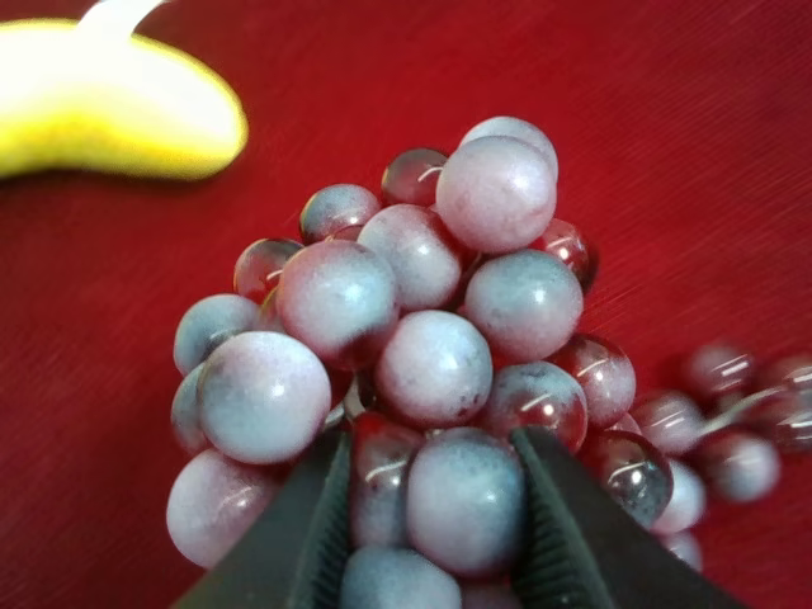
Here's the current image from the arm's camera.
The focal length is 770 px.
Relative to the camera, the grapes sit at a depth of 10.7 cm.
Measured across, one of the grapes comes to 1.7 cm.
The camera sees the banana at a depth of 24.0 cm.
